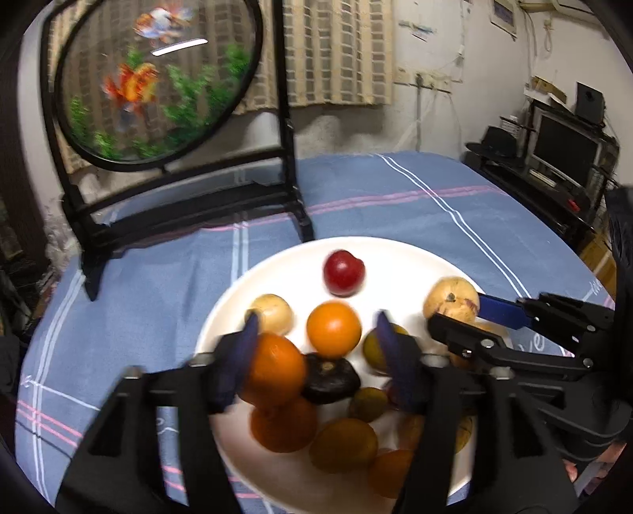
**Question:** What distance is the surface at (466, 296) from the camera at?
**Answer:** 13.5 cm

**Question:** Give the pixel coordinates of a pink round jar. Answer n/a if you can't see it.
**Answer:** n/a

**Question:** Camera distance of the white plate near (293, 277)? Answer n/a if you can't see it.
**Answer:** 23.7 cm

**Question:** Of the surface at (244, 418) and the surface at (474, 203), which has the smaller depth?
**Answer:** the surface at (244, 418)

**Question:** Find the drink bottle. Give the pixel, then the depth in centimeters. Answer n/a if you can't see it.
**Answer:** n/a

**Question:** Point to the red plum. Answer n/a if you can't see it.
**Answer:** (343, 273)

